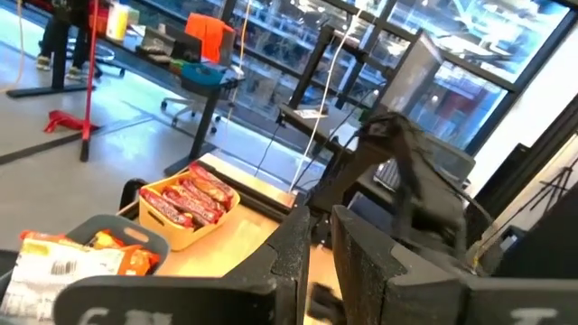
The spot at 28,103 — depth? ~228.2 cm.
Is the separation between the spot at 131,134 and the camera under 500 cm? Yes.
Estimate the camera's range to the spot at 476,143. ~350.0 cm.
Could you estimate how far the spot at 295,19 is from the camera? ~338.9 cm.
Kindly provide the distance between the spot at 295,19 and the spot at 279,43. ~32.8 cm.
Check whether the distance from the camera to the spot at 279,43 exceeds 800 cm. No.
